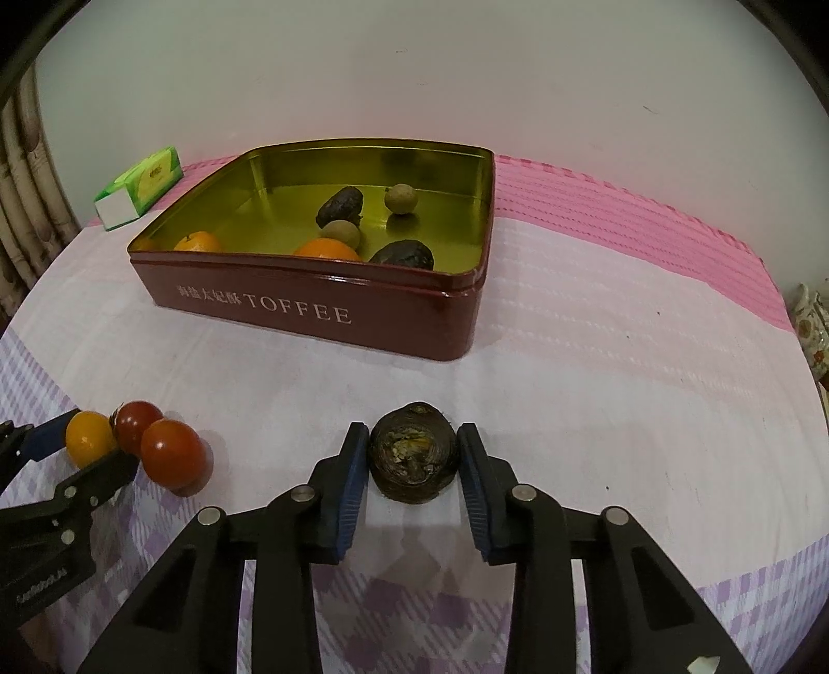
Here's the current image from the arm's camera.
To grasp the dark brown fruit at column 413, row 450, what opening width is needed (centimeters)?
3.1 cm.
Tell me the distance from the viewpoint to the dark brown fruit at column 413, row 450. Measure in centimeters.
10.0 cm.
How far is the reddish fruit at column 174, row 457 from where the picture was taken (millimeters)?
96 mm.
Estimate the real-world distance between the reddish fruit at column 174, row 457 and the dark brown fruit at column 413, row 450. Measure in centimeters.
9.6 cm.
